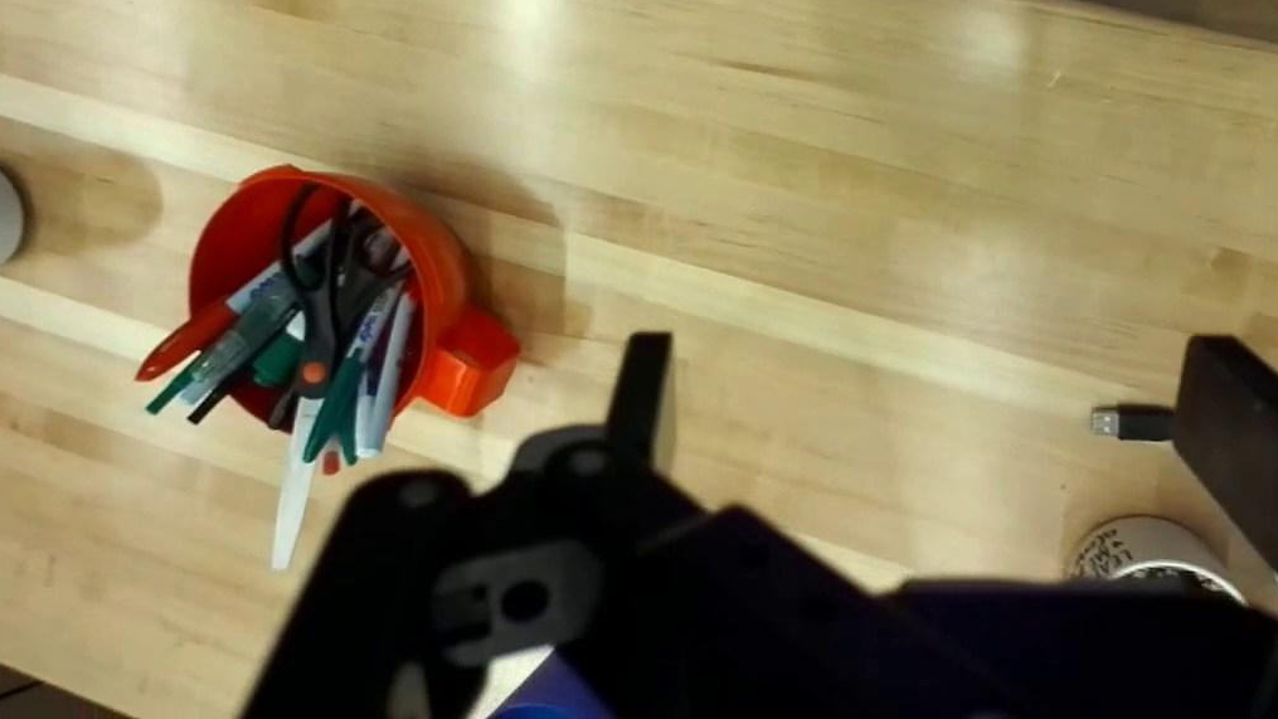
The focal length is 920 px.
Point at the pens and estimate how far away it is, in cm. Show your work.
Location: (387, 374)
Edges: (364, 456), (412, 296)
Size in the image = sqrt((412 - 364)^2 + (456 - 296)^2) = 167 px
Physical size ≈ 8.6 cm
Depth = focal length * physical size / size in the image = 920 * 8.6 / 167 = 47.4 cm
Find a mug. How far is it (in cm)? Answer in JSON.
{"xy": [441, 252], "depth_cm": 47.2}
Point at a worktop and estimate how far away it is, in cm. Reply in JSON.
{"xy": [835, 190], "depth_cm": 47.9}
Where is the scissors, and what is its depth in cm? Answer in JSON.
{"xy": [314, 370], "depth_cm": 45.9}
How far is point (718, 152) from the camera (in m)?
0.489
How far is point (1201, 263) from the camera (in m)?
0.449
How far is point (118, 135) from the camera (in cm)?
55.8
